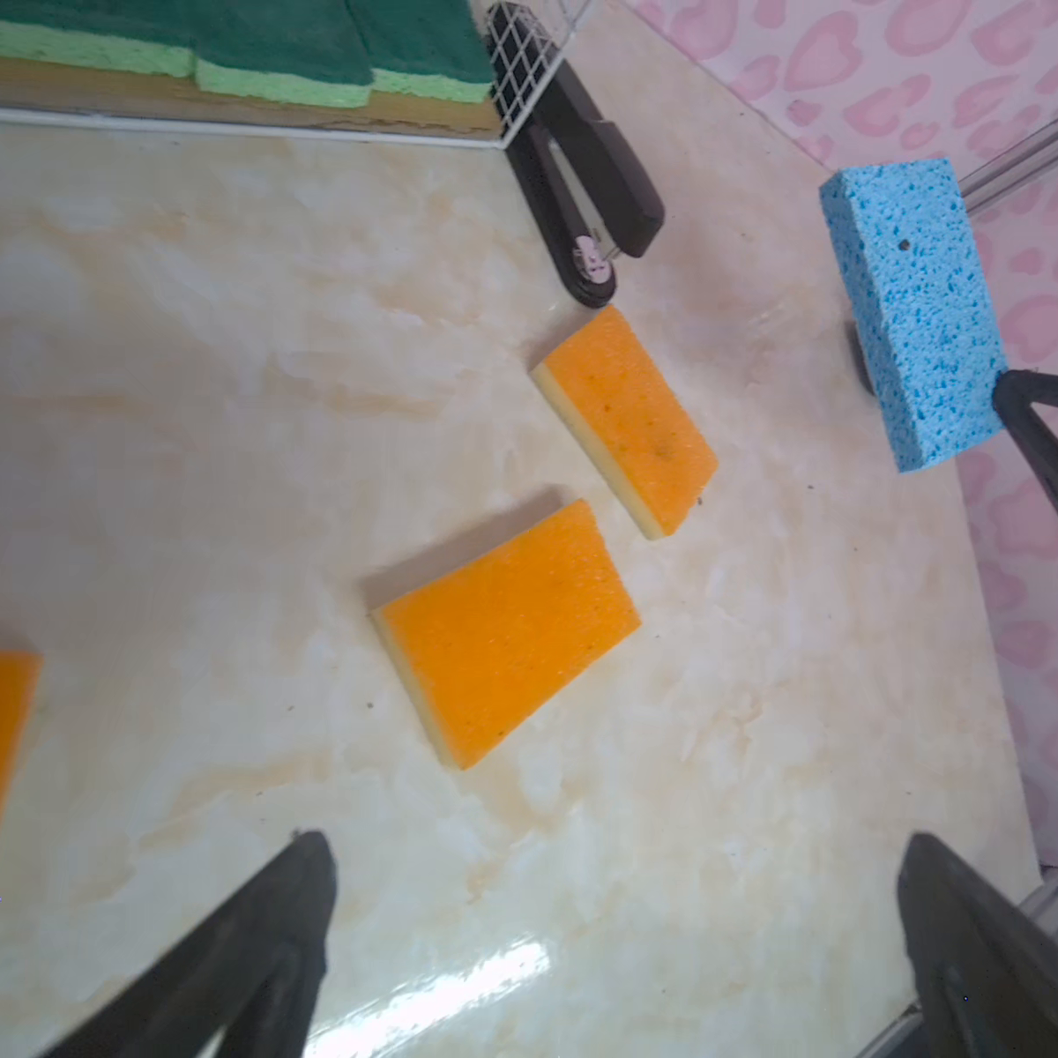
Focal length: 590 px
Question: Tap the black stapler on its left side, camera view. Does the black stapler end up closer or farther, relative to the blue sponge near [894, 211]?
Answer: closer

Question: Would moving the black stapler rightward in the camera view bring it horizontally closer to the blue sponge near [894, 211]?
Answer: yes

